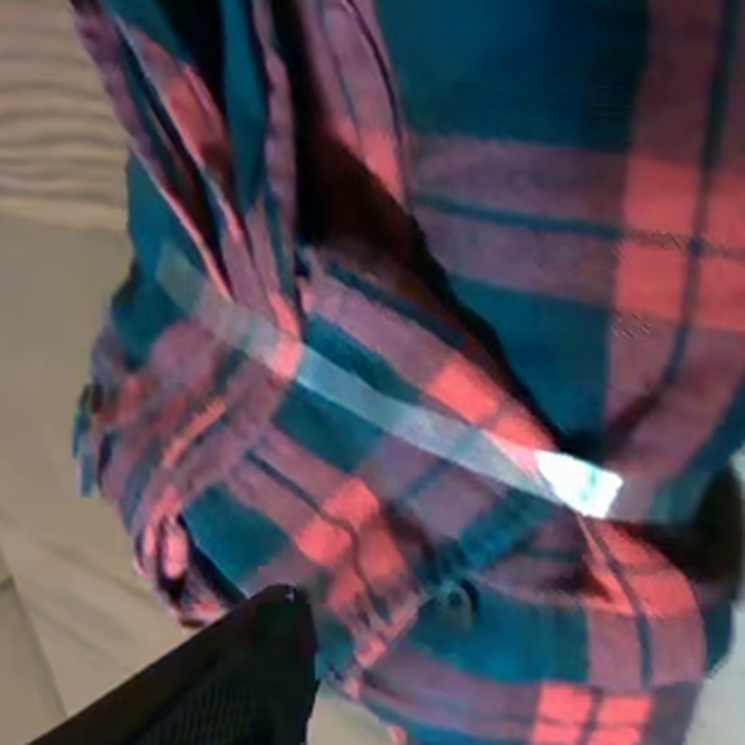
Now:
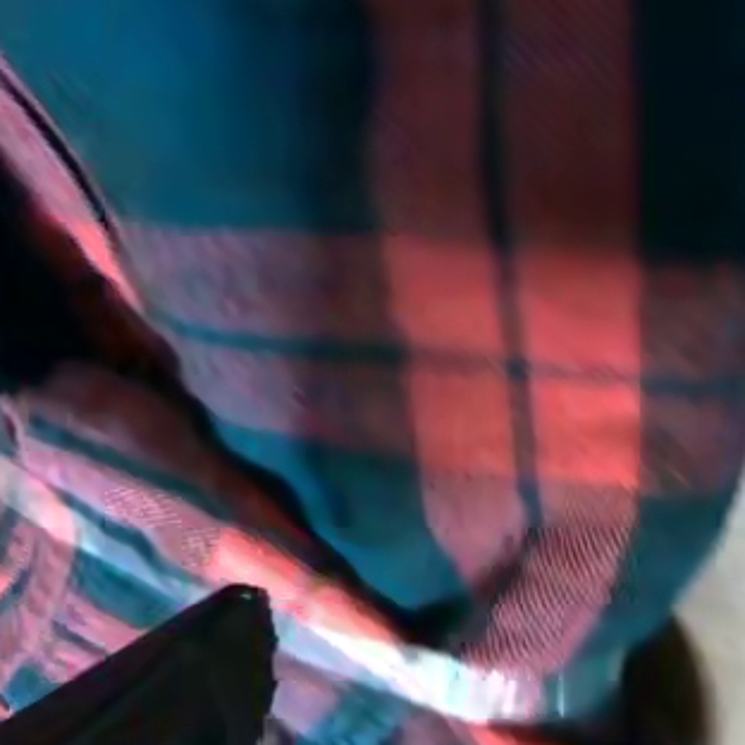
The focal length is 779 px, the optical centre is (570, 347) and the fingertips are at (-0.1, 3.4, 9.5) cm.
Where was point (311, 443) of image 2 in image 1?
[534, 295]
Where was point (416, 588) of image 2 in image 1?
[577, 412]
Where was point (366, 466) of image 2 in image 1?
[572, 312]
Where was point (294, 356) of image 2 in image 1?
[542, 231]
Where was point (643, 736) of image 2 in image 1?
[704, 555]
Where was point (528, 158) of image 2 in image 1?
[734, 116]
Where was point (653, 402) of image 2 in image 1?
out of view
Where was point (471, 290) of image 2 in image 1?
[680, 194]
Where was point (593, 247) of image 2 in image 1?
out of view
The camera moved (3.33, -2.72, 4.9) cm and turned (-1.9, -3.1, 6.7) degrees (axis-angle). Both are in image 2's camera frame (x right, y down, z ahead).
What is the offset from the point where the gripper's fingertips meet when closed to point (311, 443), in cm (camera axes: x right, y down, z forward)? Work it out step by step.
In image 1: (534, 295)
Lens distortion: small
With the camera's turn undone = (534, 295) rotated by (1.9, 3.1, -6.7) degrees = (569, 271)
Disparity in x = 569 − 311 = 258 px
Pixels from centre = 569 − 570 = -1 px
Depth = (focal length × move right − pixels from centre × move ahead) / disparity = (779 × 3.33 − (-1) × 4.9) / 258 = (2594.07 − (-4.9)) / 258 = 2598.97 / 258 = 10.1 cm
Right of the camera = (x − centre x) × depth / focal length = (311 − 570) × 10.1 / 779 = -3.4 cm
Down from the camera = (y − centre y) × depth / focal length = (443 − 347) × 10.1 / 779 = 1.2 cm
Offset = (right, down, depth) − fingertips = (-3.4, 1.2, 10.1) − (-0.1, 3.4, 9.5) = (-3.3, -2.2, 0.6) cm
Between the fingers? maybe
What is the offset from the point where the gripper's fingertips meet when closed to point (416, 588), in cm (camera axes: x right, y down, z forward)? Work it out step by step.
In image 1: (577, 412)
Lens distortion: small
With the camera's turn undone = (577, 412) rotated by (1.9, 3.1, -6.7) degrees = (625, 382)
Disparity in x = 625 − 416 = 209 px
Pixels from centre = 625 − 570 = 55 px
Depth = (focal length × move right − pixels from centre × move ahead) / disparity = (779 × 3.33 − 55 × 4.9) / 209 = (2594.07 − 269.5) / 209 = 2324.57 / 209 = 11.1 cm
Right of the camera = (x − centre x) × depth / focal length = (416 − 570) × 11.1 / 779 = -2.2 cm
Down from the camera = (y − centre y) × depth / focal length = (588 − 347) × 11.1 / 779 = 3.4 cm
Offset = (right, down, depth) − fingertips = (-2.2, 3.4, 11.1) − (-0.1, 3.4, 9.5) = (-2.1, 0.0, 1.6) cm
Between the fingers? maybe
